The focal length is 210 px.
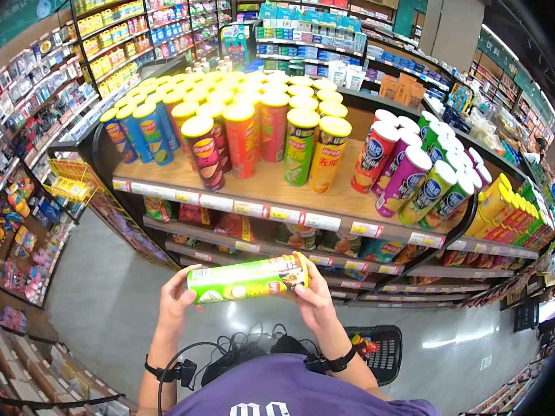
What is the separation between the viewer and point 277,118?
493mm

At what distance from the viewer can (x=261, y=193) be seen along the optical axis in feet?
1.877

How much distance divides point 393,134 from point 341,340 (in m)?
0.472

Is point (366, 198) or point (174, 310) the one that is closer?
point (174, 310)

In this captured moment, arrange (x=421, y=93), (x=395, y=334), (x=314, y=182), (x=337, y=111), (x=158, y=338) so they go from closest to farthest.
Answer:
(x=158, y=338) → (x=337, y=111) → (x=314, y=182) → (x=421, y=93) → (x=395, y=334)

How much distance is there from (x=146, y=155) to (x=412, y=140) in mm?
780

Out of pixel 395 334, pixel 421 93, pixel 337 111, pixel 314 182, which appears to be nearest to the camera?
pixel 337 111

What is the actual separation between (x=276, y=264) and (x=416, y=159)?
1.214ft

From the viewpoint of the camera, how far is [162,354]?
0.300m

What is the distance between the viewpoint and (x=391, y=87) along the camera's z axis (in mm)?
767

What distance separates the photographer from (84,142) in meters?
0.470

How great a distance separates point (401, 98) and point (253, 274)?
103.2 centimetres

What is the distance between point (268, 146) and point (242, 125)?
14.3 cm

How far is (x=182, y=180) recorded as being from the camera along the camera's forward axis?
0.586 meters

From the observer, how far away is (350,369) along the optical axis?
33.4cm

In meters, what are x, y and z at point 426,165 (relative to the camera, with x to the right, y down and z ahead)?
(0.337, -0.094, 0.388)

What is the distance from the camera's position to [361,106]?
0.849m

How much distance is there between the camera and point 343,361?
0.352 m

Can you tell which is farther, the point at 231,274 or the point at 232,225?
the point at 232,225

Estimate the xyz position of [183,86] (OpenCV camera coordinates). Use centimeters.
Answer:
(-28.0, -37.1, 52.8)

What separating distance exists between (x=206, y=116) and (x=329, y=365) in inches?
23.98

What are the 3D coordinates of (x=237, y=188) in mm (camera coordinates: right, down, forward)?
(-109, -53, 578)

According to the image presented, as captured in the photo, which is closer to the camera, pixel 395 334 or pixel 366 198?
pixel 366 198
